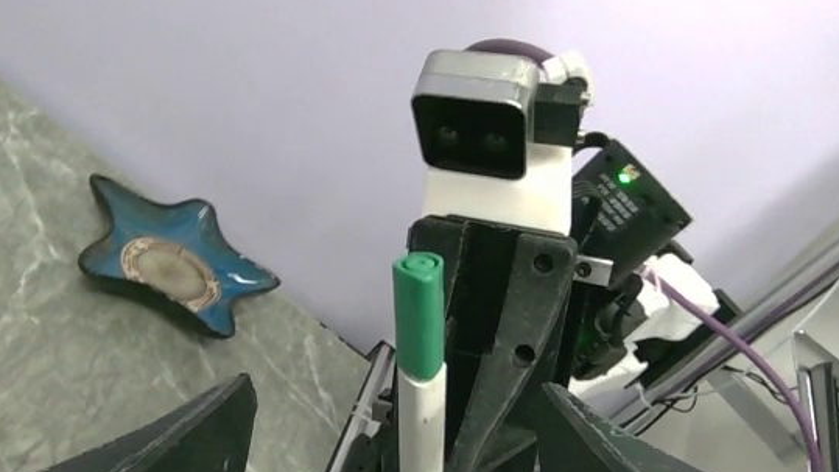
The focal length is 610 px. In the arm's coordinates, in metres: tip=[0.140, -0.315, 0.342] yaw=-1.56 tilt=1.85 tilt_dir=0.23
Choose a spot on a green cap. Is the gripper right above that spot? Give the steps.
Green cap: pixel (419, 295)
Spot straight below the gripper: (395, 394)
Offset right in the picture ≈ -0.011 m, after correcting for the viewing angle (in raw pixels, the point is right of the landing spot)
Offset up in the picture ≈ 0.002 m
Picture right, in the arm's axes = (cos(yaw), sin(yaw)) = (cos(-1.56), sin(-1.56)) = (0.011, -1.000)
Picture up, in the arm's axes = (-sin(yaw), cos(yaw)) = (1.000, 0.011)
Move = offset right × picture right + offset up × picture up = -0.011 × (0.011, -1.000) + 0.002 × (1.000, 0.011) = (0.002, 0.011) m
Target = tip + move = (0.140, -0.315) + (0.002, 0.011) = (0.142, -0.304) m
Length of the move = √(0.002² + 0.011²) = 0.011 m
Lined up (within 0.02 m)? 0.011 < 0.02, so yes
